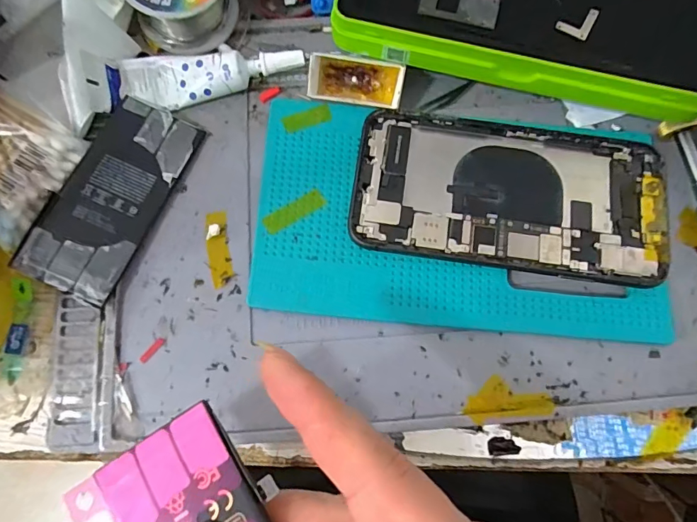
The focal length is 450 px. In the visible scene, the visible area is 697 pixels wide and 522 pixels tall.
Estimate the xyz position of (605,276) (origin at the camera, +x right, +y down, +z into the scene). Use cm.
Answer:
(12.0, 0.7, 20.9)

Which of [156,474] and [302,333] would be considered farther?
[302,333]

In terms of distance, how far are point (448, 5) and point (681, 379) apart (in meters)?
0.212

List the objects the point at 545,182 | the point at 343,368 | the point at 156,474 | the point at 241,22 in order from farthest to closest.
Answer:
the point at 241,22 → the point at 545,182 → the point at 343,368 → the point at 156,474

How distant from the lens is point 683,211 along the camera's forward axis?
0.229 metres

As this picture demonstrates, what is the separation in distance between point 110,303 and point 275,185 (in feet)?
0.311

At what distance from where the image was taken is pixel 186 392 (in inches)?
7.97

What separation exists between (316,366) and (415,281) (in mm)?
61

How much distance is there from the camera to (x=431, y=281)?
8.38 inches

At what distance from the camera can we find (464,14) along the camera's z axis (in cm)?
22.6

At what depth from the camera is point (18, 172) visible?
0.206 m

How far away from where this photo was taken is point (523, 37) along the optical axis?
0.728 ft

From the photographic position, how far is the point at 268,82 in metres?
0.244

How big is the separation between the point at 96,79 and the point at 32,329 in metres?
0.126

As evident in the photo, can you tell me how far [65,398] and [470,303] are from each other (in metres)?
0.190

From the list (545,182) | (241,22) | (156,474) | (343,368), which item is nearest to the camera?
(156,474)

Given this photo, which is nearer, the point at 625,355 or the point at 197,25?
the point at 625,355

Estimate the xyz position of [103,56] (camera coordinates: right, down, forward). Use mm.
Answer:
(-124, -103, 227)

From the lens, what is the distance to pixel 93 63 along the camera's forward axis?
22.3cm

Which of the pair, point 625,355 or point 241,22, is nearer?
point 625,355

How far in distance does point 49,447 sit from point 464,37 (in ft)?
0.890

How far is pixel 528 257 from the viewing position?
21.0 cm

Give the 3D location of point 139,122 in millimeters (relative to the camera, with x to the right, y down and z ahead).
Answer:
(-106, -70, 227)
